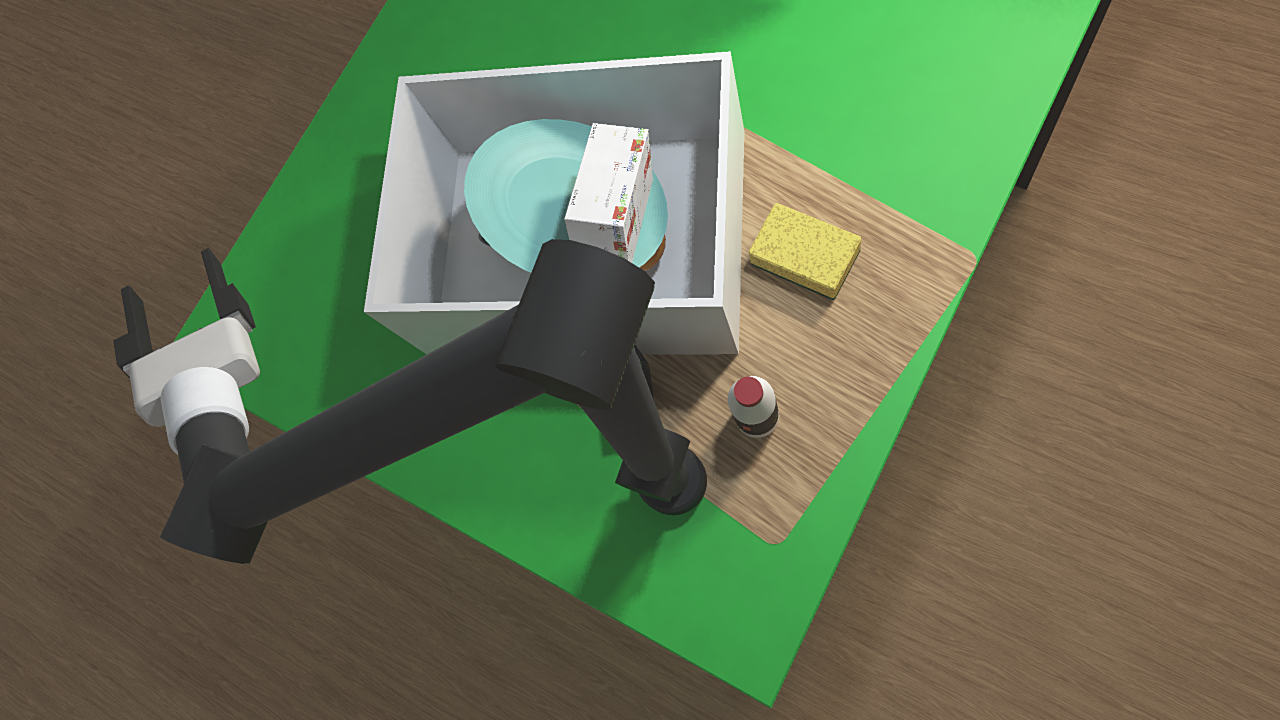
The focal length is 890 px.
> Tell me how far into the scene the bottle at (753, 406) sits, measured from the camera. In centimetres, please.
93.3 cm
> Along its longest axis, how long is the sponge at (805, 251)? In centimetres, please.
11.6 cm
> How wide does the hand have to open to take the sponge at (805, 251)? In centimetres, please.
8.0 cm
